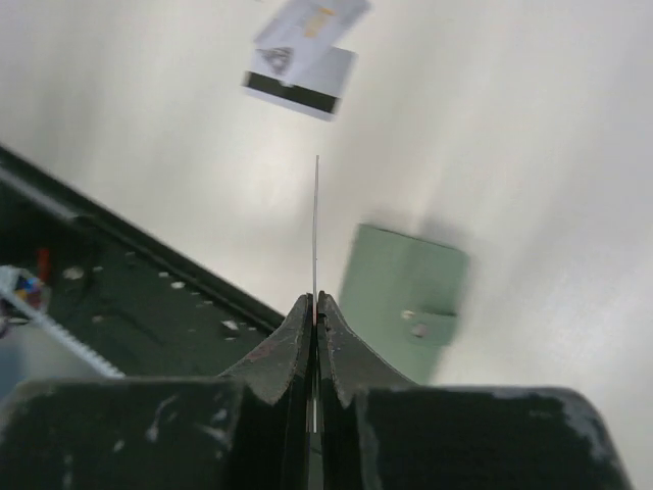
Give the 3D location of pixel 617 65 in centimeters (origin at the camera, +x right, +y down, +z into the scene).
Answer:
(17.6, -11.0, 23.9)

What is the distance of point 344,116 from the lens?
0.987 feet

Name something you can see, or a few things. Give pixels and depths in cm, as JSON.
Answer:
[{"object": "credit card", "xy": [315, 219], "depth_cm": 31.3}, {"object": "table", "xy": [531, 123], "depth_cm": 25.7}, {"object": "card holder", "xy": [404, 296], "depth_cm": 28.0}]

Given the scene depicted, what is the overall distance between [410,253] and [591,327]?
12.2cm

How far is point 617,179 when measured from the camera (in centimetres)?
24.2

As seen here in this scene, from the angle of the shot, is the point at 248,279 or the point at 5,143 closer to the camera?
the point at 248,279

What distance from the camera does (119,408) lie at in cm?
3.2

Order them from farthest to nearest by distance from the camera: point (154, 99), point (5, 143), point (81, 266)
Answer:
1. point (5, 143)
2. point (81, 266)
3. point (154, 99)

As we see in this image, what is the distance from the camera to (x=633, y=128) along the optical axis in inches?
9.36

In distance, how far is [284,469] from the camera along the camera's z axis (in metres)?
0.056

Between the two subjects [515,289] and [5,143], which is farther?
[5,143]

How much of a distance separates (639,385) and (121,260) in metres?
0.420

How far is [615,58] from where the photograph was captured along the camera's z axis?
0.785 ft

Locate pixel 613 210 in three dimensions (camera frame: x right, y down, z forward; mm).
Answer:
(177, -23, 243)

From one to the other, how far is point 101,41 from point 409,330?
39.0cm

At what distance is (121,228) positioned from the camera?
386 mm

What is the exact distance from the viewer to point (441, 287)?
27.2cm

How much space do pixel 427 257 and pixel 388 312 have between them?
4.8cm
